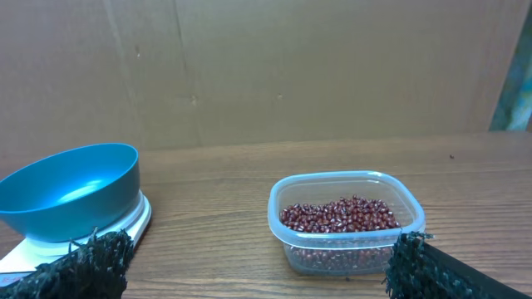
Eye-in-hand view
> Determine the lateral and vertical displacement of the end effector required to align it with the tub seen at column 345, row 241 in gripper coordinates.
Right: 7.5 cm, down: 11.2 cm
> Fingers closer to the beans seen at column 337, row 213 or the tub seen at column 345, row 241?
The tub
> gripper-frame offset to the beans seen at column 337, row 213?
Right: 8.6 cm, down: 13.3 cm, forward: 18.8 cm
